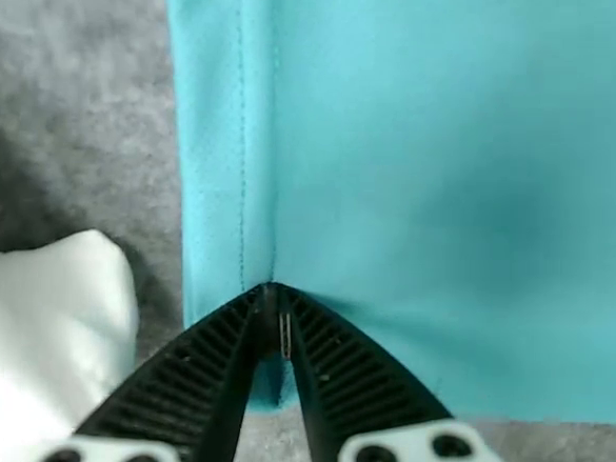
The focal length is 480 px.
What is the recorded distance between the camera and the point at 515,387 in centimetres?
13.7

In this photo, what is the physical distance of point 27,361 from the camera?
0.09 meters

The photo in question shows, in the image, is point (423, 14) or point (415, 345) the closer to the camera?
point (423, 14)

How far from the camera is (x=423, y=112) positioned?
0.10 meters

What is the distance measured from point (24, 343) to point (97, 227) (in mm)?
33

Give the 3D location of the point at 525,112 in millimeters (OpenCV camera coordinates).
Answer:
(46, -25, 103)

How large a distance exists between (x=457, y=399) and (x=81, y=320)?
3.97 inches

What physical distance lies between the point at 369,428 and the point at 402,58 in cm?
7.0

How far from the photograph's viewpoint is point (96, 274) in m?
0.10

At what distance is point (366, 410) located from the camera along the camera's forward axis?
0.09m

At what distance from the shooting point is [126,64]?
0.10 meters

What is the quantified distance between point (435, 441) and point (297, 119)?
0.07 m

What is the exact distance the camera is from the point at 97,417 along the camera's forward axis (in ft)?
0.27

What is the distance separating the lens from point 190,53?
0.09 meters

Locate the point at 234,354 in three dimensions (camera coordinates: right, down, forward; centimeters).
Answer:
(-1.5, 2.5, 9.9)

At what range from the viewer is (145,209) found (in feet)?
0.36

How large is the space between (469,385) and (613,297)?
43 mm

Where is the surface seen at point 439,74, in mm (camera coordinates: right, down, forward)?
(27, -32, 98)

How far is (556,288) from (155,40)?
0.11 m
